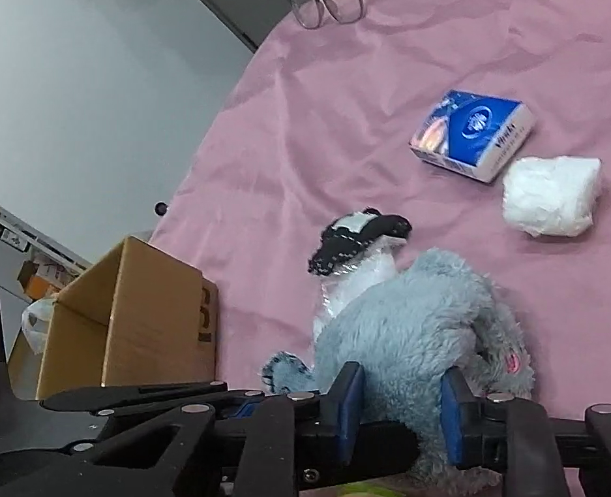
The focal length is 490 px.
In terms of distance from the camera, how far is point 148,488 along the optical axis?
0.063m

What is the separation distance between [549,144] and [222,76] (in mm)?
1546

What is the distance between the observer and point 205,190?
0.528 metres

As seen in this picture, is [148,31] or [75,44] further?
[148,31]

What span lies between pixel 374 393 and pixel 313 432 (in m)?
0.043

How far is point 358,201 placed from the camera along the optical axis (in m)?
0.347

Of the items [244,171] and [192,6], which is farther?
[192,6]

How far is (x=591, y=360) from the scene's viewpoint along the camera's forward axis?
0.582 ft

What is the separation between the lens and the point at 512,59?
1.013 ft

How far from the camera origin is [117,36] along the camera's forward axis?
1.362 m

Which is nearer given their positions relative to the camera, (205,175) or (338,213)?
(338,213)

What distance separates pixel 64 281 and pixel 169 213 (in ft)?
5.144

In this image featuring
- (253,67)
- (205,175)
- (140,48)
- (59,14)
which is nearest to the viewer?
(205,175)

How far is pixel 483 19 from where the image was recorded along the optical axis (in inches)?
13.76

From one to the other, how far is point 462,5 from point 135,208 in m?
1.302

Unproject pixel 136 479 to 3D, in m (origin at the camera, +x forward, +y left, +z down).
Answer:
(0.064, 0.027, 0.034)

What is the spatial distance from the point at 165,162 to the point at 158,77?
280 mm

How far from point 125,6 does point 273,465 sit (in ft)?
5.348

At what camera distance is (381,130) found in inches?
14.55

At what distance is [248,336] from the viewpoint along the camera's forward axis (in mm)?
359

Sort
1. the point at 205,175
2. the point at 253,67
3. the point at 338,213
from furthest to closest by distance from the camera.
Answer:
the point at 253,67, the point at 205,175, the point at 338,213

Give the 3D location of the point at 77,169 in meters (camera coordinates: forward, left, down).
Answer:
(1.344, 0.696, -0.234)

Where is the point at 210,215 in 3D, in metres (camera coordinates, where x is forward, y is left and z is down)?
(0.494, 0.099, -0.033)
